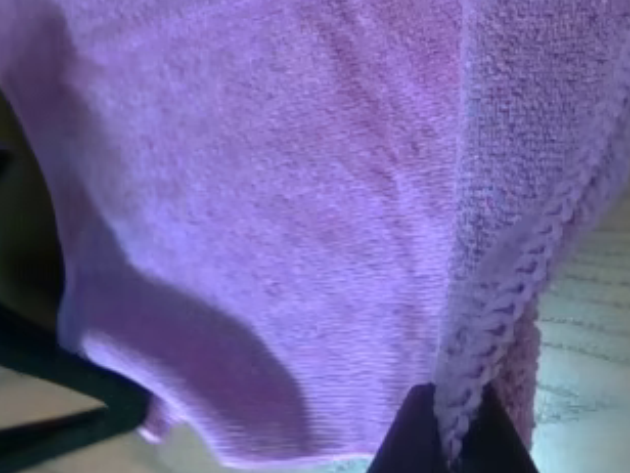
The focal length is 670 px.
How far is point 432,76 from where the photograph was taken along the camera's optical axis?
20.2 cm

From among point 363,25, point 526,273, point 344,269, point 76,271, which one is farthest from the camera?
point 76,271

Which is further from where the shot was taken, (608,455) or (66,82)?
(66,82)

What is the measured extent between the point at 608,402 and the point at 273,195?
13.3 centimetres

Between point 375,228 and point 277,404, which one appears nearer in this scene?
point 375,228

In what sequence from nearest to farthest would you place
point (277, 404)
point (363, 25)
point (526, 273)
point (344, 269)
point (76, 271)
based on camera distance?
point (526, 273) < point (363, 25) < point (344, 269) < point (277, 404) < point (76, 271)

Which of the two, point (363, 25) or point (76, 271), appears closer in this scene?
point (363, 25)

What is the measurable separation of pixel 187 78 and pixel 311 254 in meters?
0.07

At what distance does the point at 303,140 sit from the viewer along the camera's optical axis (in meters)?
0.23

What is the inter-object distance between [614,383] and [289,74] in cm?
14.9

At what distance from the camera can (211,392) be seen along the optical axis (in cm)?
25.7

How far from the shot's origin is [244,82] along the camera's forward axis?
231 mm

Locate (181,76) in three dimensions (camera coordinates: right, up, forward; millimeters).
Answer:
(-46, 56, 241)

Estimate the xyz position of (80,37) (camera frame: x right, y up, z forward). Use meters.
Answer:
(-0.084, 0.073, 0.256)

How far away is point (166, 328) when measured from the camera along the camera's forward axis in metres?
0.26

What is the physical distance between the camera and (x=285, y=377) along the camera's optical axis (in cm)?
25.1

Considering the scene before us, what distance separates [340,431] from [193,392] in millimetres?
56

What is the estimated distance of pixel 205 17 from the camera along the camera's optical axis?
0.23 metres

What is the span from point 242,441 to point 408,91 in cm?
14.1

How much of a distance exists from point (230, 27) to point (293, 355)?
0.12 m

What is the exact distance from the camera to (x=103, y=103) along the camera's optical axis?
258 millimetres

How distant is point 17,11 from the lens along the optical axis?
264 millimetres

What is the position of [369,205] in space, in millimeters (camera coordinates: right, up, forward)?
(18, 10, 220)
